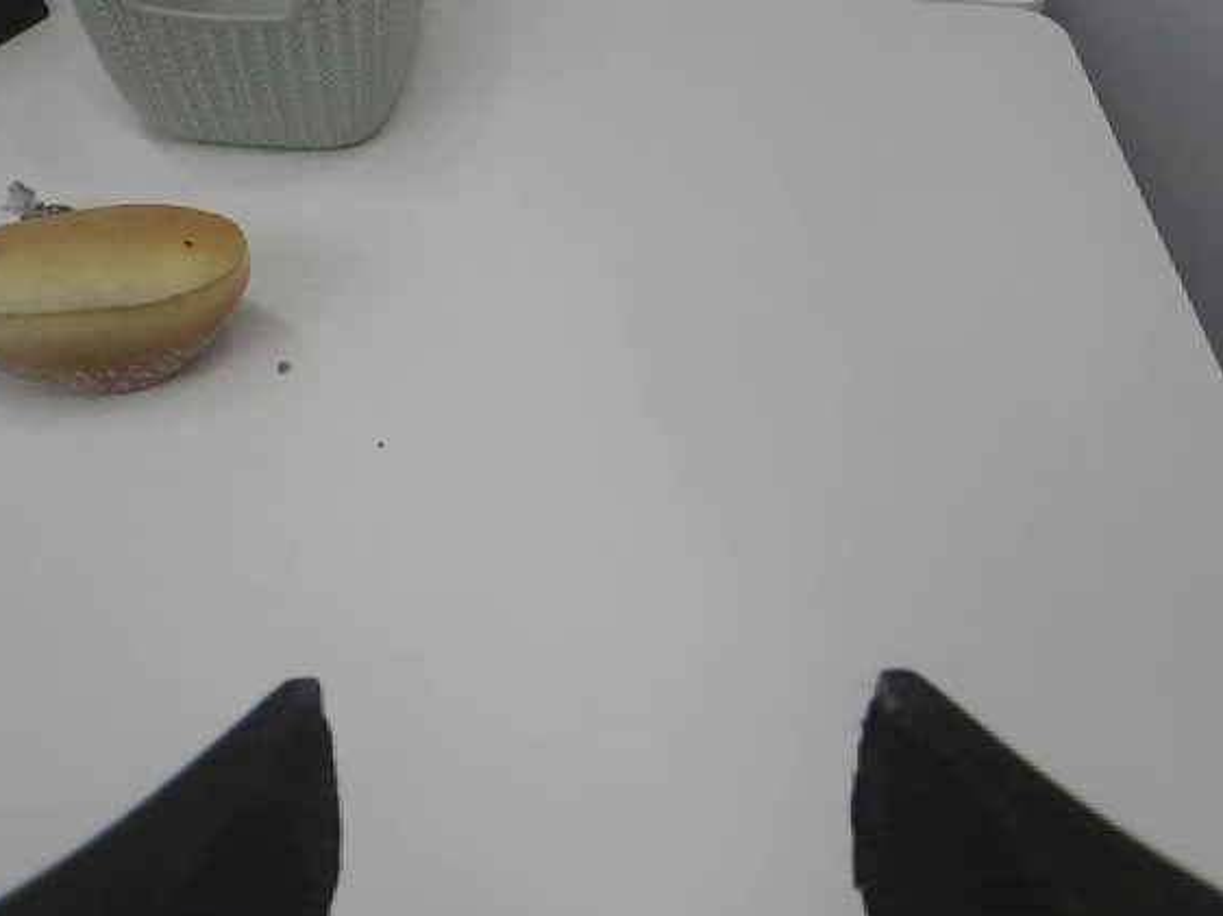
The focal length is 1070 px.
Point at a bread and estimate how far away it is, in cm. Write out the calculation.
Pixel: (83, 294)
Edges: (78, 209), (78, 388)
Apparent span = 388 − 209 = 179 px
Actual span ≈ 6.6 cm
Depth = focal length × actual span ÷ apparent span = 1070 × 6.6 ÷ 179 = 39.5 cm
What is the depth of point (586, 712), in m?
0.356
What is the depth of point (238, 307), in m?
0.460
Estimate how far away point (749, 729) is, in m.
0.356
